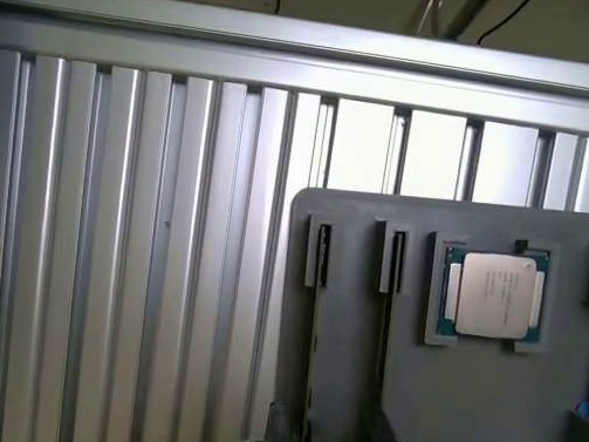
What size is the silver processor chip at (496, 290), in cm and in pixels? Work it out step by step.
Actual size ≈ 4.1 cm
Edge pixels: (491, 336), (501, 255)
Apparent size = sqrt((501 - 491)^2 + (336 - 255)^2) = 82 px
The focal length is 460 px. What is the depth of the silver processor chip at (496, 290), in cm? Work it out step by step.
Depth = focal length * actual size / apparent size = 460 * 4.1 / 82 = 23.0 cm
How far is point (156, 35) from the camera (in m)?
0.24
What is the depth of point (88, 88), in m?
0.24
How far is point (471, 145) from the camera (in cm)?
25.1
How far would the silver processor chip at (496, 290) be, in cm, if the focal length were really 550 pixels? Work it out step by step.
Depth = focal length * actual size / apparent size = 550 * 4.1 / 82 = 27.5 cm
